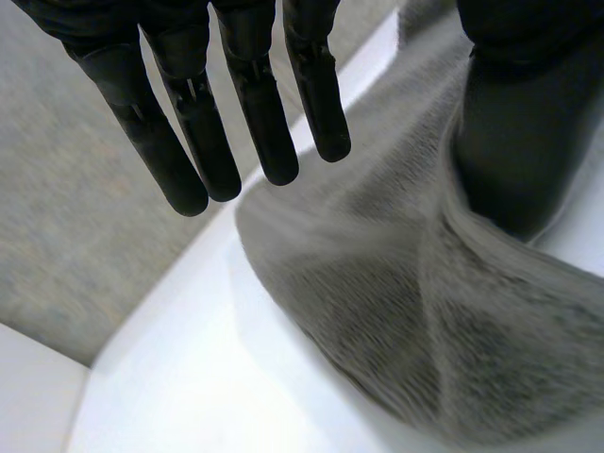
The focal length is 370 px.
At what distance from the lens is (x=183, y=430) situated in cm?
25.6

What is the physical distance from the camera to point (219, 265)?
43.0 centimetres

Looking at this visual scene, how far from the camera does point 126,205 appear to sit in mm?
579

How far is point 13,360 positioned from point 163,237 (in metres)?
0.254

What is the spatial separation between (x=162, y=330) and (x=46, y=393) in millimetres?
196

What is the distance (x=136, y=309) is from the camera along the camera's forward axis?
0.610m

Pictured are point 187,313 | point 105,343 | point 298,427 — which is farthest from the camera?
point 105,343

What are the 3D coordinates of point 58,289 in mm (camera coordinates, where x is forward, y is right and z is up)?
(567, -378, -92)

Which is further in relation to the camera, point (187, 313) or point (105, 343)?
point (105, 343)

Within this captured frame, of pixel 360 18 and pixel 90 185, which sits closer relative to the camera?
pixel 90 185

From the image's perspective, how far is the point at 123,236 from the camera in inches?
23.07

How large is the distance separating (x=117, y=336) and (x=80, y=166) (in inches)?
10.63

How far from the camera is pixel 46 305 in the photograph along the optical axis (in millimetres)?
565

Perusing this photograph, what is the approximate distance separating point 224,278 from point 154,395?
125mm

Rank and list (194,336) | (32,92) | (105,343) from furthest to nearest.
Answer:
(105,343) > (32,92) > (194,336)

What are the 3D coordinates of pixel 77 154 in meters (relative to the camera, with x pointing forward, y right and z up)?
(0.543, -0.332, 0.111)

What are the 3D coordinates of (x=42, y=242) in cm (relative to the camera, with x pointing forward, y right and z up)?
(54.8, -38.8, -1.9)

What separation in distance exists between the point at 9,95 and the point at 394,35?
552mm

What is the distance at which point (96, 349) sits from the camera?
1.973 ft

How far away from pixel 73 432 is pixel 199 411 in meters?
0.285

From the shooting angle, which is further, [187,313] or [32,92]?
[32,92]

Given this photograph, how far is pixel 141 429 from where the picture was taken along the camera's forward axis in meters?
0.303

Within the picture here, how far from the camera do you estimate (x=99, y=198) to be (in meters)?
0.564
